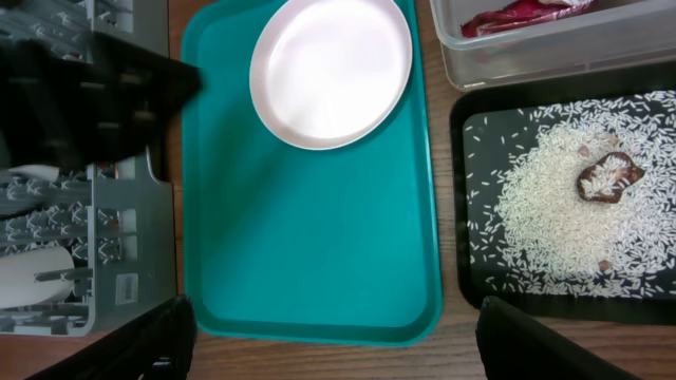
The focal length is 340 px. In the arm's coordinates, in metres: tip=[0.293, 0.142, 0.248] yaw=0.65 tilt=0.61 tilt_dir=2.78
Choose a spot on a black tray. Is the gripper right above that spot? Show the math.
Black tray: at (625, 82)
Where the gripper would land: (425, 244)
Error right in the picture ≈ 0.164 m
Error up in the picture ≈ 0.139 m
Picture right, in the arm's axes = (cos(yaw), sin(yaw)) = (cos(0.65), sin(0.65)) = (0.796, 0.605)
Picture up, in the arm's axes = (-sin(yaw), cos(yaw)) = (-0.605, 0.796)
Move = error right × picture right + error up × picture up = 0.164 × (0.796, 0.605) + 0.139 × (-0.605, 0.796) = (0.046, 0.210) m
Goal = tip + move = (0.293, 0.142) + (0.046, 0.210) = (0.339, 0.352) m
Distance to move = √(0.046² + 0.210²) = 0.215 m
Lined up (within 0.02 m)? 0.215 ≥ 0.02, so no
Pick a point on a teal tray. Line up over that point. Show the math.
Teal tray: at (311, 254)
Where the gripper would land: (425, 244)
Error right in the picture ≈ -0.121 m
Error up in the picture ≈ -0.016 m
Picture right, in the arm's axes = (cos(yaw), sin(yaw)) = (cos(0.65), sin(0.65)) = (0.796, 0.605)
Picture up, in the arm's axes = (-sin(yaw), cos(yaw)) = (-0.605, 0.796)
Move = error right × picture right + error up × picture up = -0.121 × (0.796, 0.605) + (-0.016) × (-0.605, 0.796) = (-0.087, -0.086) m
Goal = tip + move = (0.293, 0.142) + (-0.087, -0.086) = (0.206, 0.056) m
Distance to move = √((-0.087)² + (-0.086)²) = 0.122 m
Lined up before moving (within 0.02 m)? 0.122 ≥ 0.02, so no
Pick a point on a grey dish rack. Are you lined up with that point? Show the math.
Grey dish rack: at (104, 217)
Where the gripper would land: (425, 244)
Error right in the picture ≈ -0.331 m
Error up in the picture ≈ 0.022 m
Picture right, in the arm's axes = (cos(yaw), sin(yaw)) = (cos(0.65), sin(0.65)) = (0.796, 0.605)
Picture up, in the arm's axes = (-sin(yaw), cos(yaw)) = (-0.605, 0.796)
Move = error right × picture right + error up × picture up = -0.331 × (0.796, 0.605) + 0.022 × (-0.605, 0.796) = (-0.277, -0.183) m
Goal = tip + move = (0.293, 0.142) + (-0.277, -0.183) = (0.016, -0.041) m
Distance to move = √((-0.277)² + (-0.183)²) = 0.332 m
Lined up (within 0.02 m)? 0.332 ≥ 0.02, so no
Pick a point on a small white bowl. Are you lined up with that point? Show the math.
Small white bowl: at (332, 61)
Where the gripper would land: (425, 244)
Error right in the picture ≈ -0.098 m
Error up in the picture ≈ 0.197 m
Picture right, in the arm's axes = (cos(yaw), sin(yaw)) = (cos(0.65), sin(0.65)) = (0.796, 0.605)
Picture up, in the arm's axes = (-sin(yaw), cos(yaw)) = (-0.605, 0.796)
Move = error right × picture right + error up × picture up = -0.098 × (0.796, 0.605) + 0.197 × (-0.605, 0.796) = (-0.197, 0.098) m
Goal = tip + move = (0.293, 0.142) + (-0.197, 0.098) = (0.096, 0.240) m
Distance to move = √((-0.197)² + 0.098²) = 0.220 m
Lined up (within 0.02 m)? 0.220 ≥ 0.02, so no
